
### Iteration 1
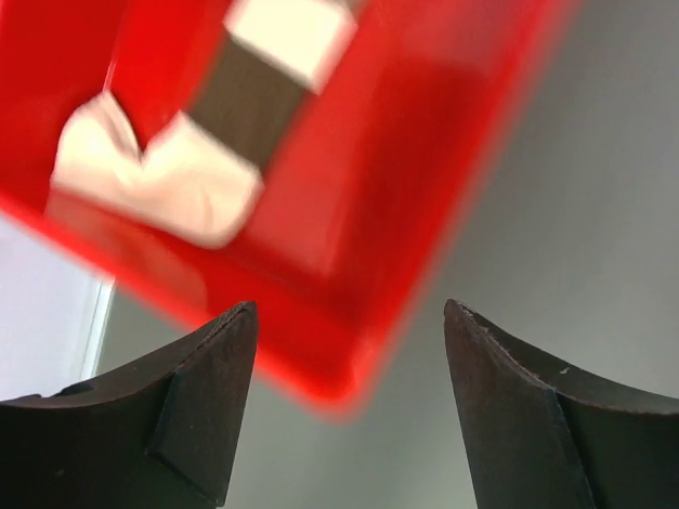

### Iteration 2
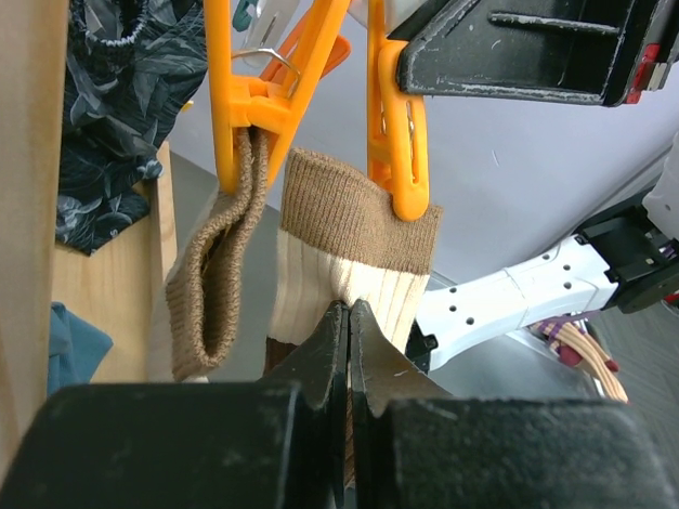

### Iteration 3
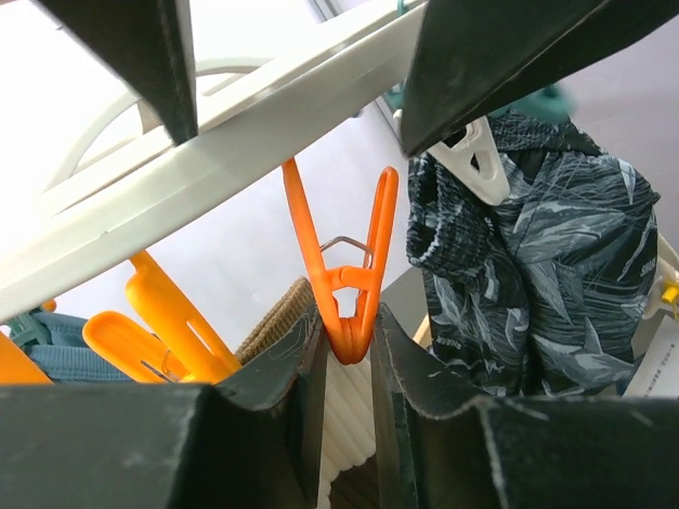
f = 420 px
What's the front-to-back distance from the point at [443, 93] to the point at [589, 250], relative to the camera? Roughly 5.7 inches.
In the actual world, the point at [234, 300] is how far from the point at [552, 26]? About 31.9 inches.
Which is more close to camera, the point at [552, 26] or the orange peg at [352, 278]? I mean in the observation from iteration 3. The point at [552, 26] sits closer.
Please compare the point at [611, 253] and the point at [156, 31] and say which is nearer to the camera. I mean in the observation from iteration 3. The point at [156, 31].
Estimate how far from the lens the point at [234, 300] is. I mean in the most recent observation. 33.0 inches, roughly.
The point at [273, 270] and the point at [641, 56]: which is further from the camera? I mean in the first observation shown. The point at [273, 270] is deeper.
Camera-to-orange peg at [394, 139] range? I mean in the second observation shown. Depth: 5.4 inches.
